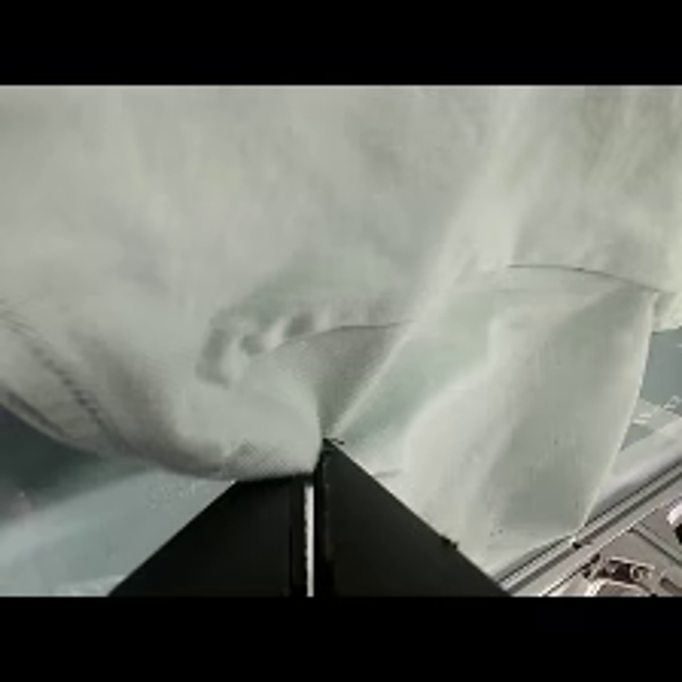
(1) From where this photo was taken, how far away is the surface at (668, 522)?
Solution: about 40.9 centimeters
(2) From where this photo was taken, how far away is the surface at (668, 525)?
Solution: about 40.7 centimeters
(3) From where this photo was taken, how far away is the surface at (659, 522)?
Solution: about 40.7 centimeters
(4) What distance separates the surface at (668, 522) from the surface at (659, 522)?
Solution: about 0.7 centimeters
